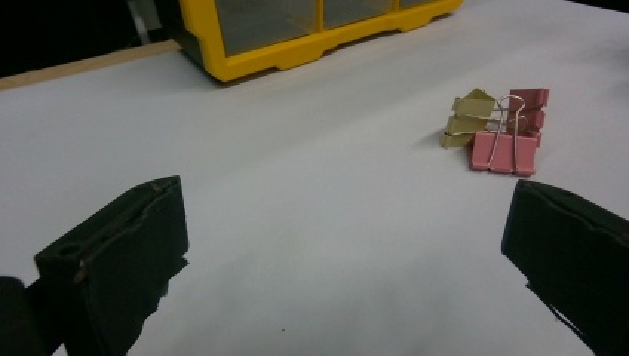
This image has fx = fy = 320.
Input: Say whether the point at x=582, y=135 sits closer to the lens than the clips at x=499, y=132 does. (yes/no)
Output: No.
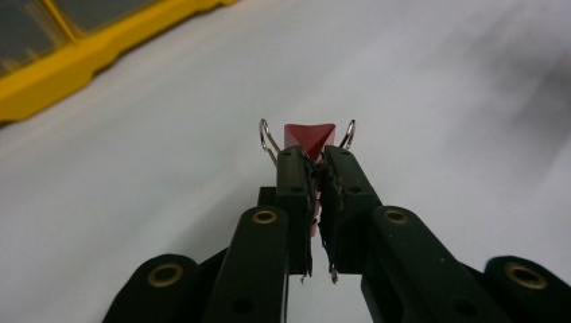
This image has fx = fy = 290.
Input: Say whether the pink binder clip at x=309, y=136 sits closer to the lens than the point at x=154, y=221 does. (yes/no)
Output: Yes.
